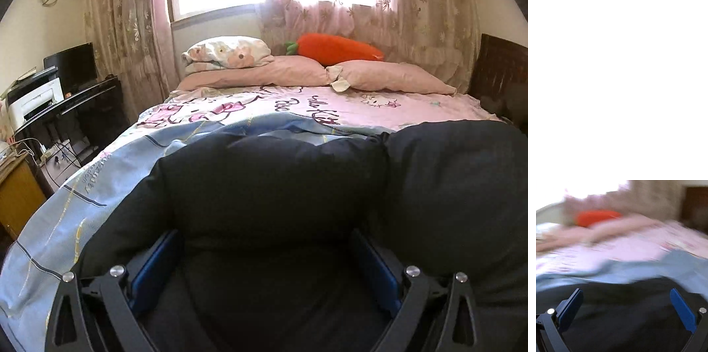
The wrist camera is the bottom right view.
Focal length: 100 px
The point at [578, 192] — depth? About 85.2cm.
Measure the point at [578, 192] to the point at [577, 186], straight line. About 7.4cm.
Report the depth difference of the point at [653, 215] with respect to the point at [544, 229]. Estimated 44.8cm.
